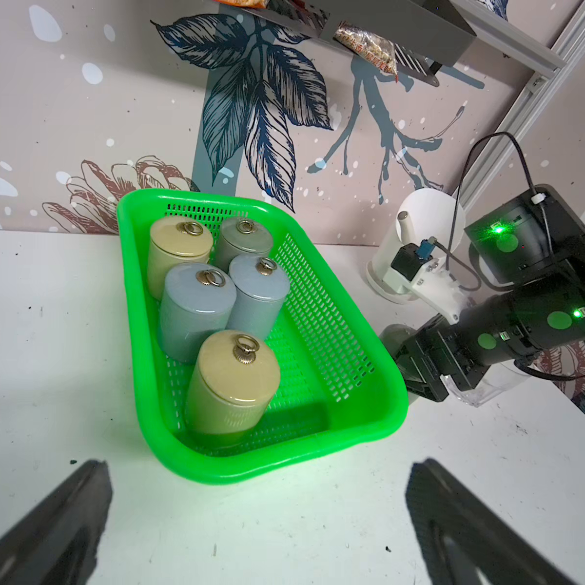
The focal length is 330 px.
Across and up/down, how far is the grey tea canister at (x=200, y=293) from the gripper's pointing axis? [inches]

left 2.5; down 3.0

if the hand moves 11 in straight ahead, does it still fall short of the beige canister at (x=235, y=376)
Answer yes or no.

no

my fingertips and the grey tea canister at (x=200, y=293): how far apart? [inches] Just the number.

10.4

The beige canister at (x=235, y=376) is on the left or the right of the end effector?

left

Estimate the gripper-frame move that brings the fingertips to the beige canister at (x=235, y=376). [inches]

left 0.9; down 4.2; forward 6.2

